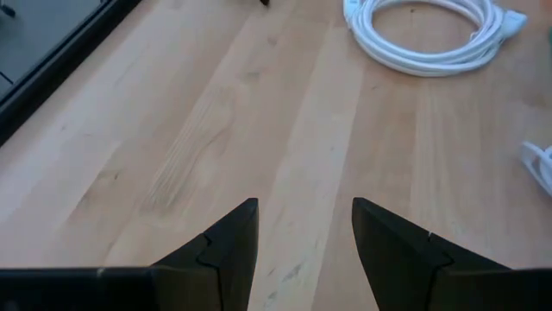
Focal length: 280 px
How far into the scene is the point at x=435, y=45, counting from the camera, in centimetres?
Around 26.6 centimetres.
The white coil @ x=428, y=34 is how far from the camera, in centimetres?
Maybe 27.5 centimetres.
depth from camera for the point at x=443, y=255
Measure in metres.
Depth: 0.063 metres.
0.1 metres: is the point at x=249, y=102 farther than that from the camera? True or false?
true
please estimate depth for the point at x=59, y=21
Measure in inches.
Roughly 79.9 inches from the viewpoint.
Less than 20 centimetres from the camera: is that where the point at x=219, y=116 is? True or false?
false
